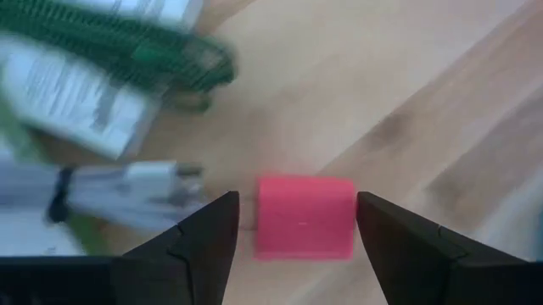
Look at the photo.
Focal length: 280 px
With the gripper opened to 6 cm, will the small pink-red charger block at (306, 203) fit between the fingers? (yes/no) yes
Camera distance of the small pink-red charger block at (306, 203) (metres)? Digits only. 0.106
